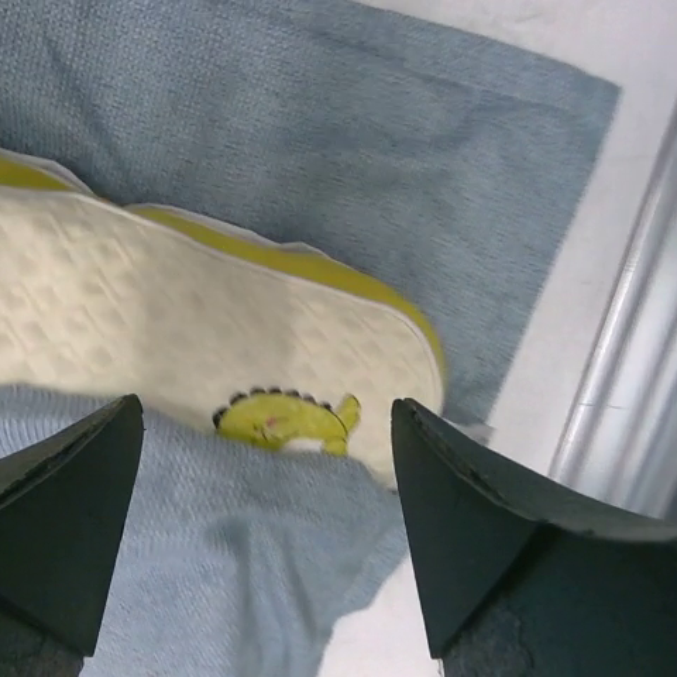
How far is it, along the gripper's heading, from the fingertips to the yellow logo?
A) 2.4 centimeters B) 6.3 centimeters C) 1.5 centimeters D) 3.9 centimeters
D)
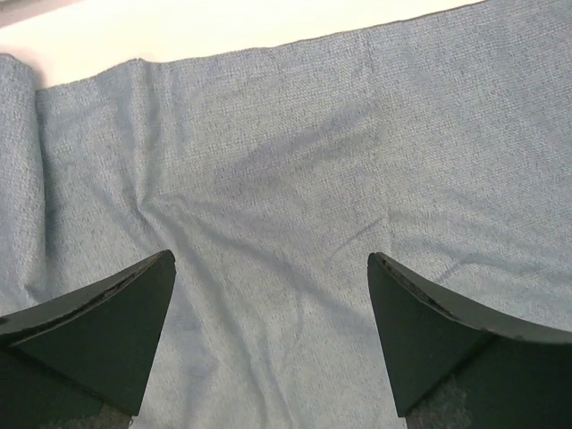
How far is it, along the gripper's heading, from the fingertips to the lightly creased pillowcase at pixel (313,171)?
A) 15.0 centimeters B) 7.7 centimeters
A)
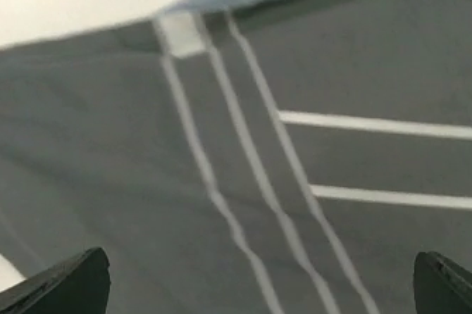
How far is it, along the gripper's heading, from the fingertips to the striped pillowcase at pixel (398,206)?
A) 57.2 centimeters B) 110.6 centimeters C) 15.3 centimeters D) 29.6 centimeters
C)
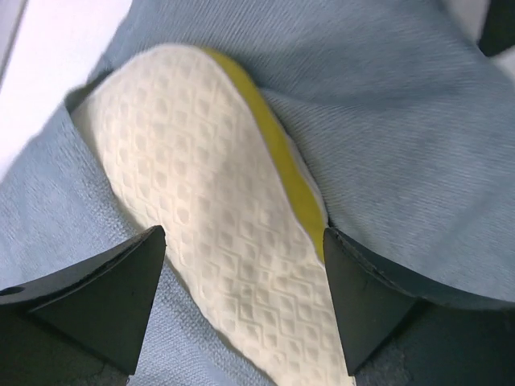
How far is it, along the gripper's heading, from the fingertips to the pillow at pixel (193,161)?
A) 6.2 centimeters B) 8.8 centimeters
A)
